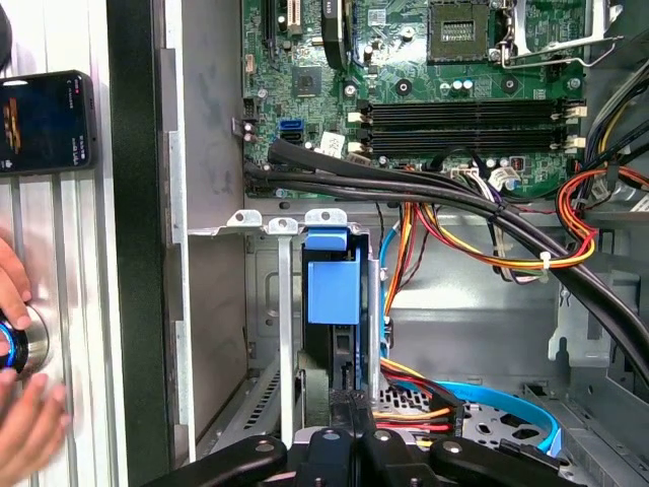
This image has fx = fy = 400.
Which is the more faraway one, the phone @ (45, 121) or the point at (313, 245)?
the phone @ (45, 121)

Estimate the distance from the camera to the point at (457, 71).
about 11.3 in

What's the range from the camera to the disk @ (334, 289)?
about 6.5 in

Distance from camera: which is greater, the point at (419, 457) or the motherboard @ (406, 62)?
the motherboard @ (406, 62)

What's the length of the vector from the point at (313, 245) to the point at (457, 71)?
about 8.0 in

